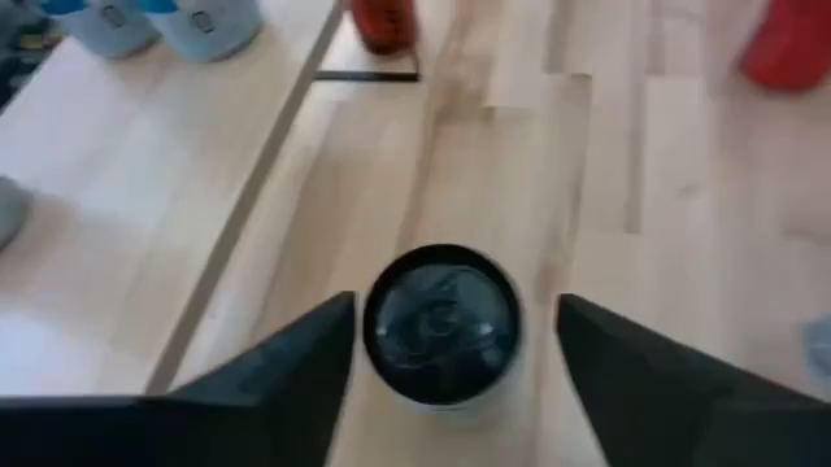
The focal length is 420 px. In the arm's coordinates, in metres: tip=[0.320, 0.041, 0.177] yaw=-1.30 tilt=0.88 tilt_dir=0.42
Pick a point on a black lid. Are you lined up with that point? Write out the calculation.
Black lid: at (443, 304)
Where the gripper would land if lowered straight down: (468, 341)
Offset right in the image: about -0.008 m
Offset up in the image: about 0.013 m
Image right, in the arm's axes = (cos(yaw), sin(yaw)) = (cos(-1.30), sin(-1.30)) = (0.267, -0.964)
Image up, in the arm's axes = (-sin(yaw), cos(yaw)) = (0.964, 0.267)
Move = offset right * image right + offset up * image up = -0.008 * (0.267, -0.964) + 0.013 * (0.964, 0.267) = (0.010, 0.011) m
Target = tip + move = (0.320, 0.041) + (0.010, 0.011) = (0.330, 0.052) m
Distance to move = sqrt(0.010^2 + 0.011^2) = 0.015 m
Lined up (within 0.02 m)? 0.015 < 0.02, so yes
